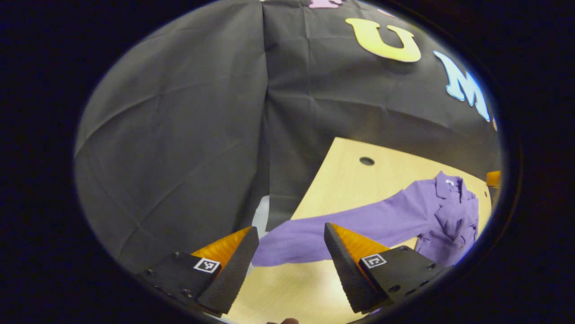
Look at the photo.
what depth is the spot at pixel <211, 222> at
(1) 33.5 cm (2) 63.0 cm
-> 2
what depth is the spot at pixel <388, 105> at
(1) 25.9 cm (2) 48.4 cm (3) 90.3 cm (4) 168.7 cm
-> 2
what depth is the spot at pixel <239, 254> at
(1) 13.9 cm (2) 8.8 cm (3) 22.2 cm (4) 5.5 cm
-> 2
